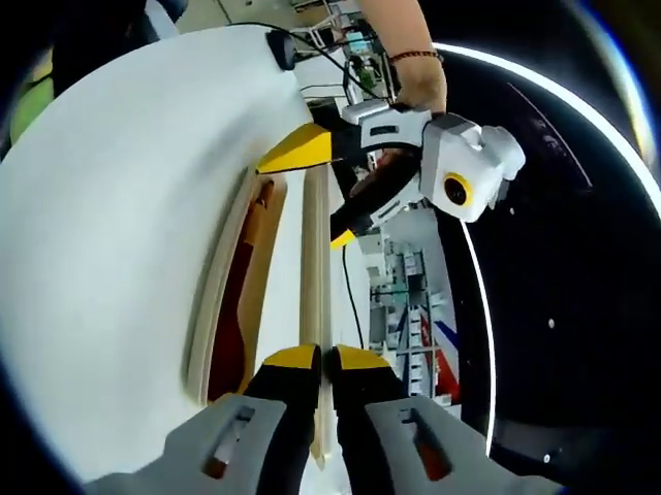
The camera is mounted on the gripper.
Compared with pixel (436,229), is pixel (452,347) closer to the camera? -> yes
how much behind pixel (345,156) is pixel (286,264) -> 0.14 metres
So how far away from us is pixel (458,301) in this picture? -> 4.46 metres
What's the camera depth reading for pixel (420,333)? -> 4.36 metres
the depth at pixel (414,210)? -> 5.97 metres
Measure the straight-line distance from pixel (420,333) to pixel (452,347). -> 0.91 metres
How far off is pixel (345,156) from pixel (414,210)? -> 6.45 metres
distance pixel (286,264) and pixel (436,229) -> 6.18 metres
